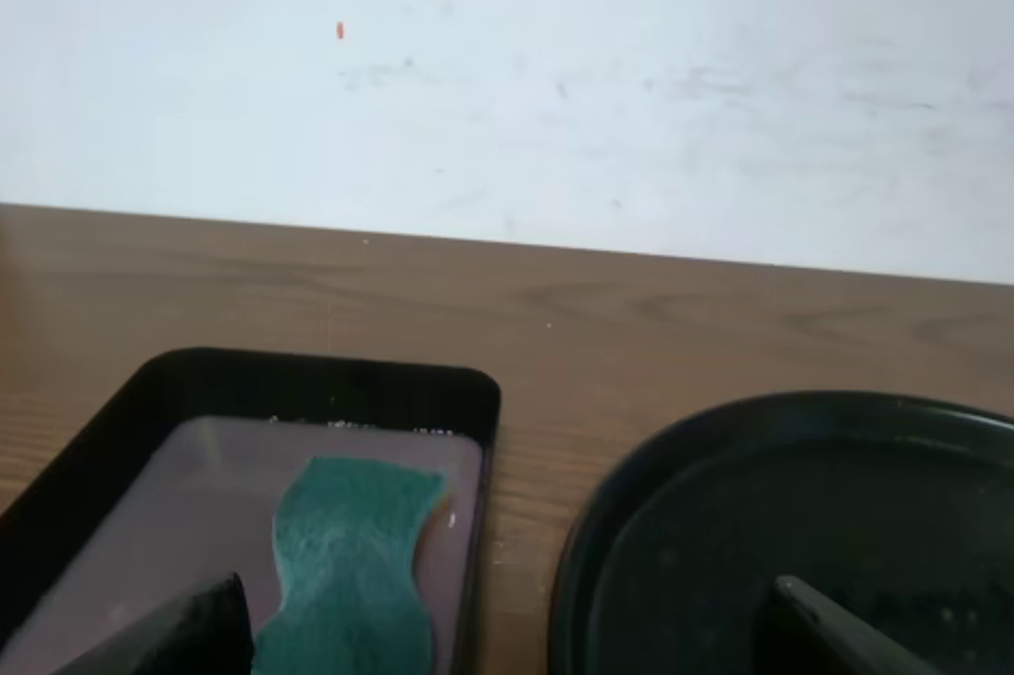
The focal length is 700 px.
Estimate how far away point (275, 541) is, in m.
0.286
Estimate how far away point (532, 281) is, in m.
0.551
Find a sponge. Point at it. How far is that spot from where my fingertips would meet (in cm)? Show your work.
Where the fingertips would meet: pixel (497, 611), depth ≈ 9.5 cm
Sponge: pixel (344, 641), depth ≈ 24.0 cm
Forward = object depth - fingertip depth = 24.0 - 9.5 = 14.5 cm
Right of the fingertips ≈ -5.5 cm
Down from the fingertips ≈ 6.2 cm
Distance = √(forward² + right² + down²) = √(14.5² + (-5.5)² + 6.2²) = 16.7 cm
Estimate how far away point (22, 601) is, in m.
0.273
